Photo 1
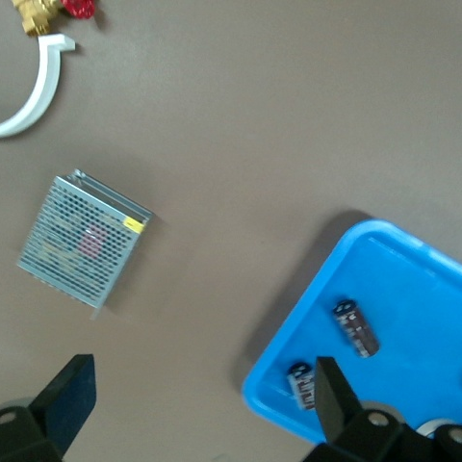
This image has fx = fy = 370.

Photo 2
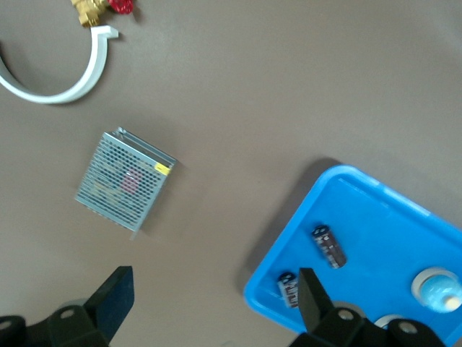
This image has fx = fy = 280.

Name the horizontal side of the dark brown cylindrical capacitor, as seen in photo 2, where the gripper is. left
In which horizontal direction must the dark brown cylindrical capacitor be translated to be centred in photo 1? left
